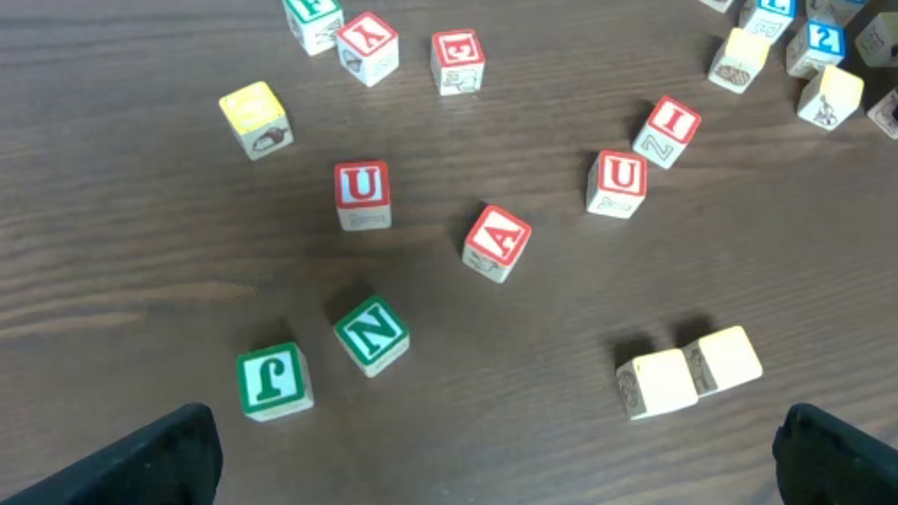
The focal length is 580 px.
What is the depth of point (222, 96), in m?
0.381
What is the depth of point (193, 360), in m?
0.311
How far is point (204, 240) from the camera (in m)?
0.340
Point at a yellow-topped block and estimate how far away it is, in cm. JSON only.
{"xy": [250, 107], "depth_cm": 34.5}
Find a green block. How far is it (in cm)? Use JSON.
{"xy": [372, 332], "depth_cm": 30.0}
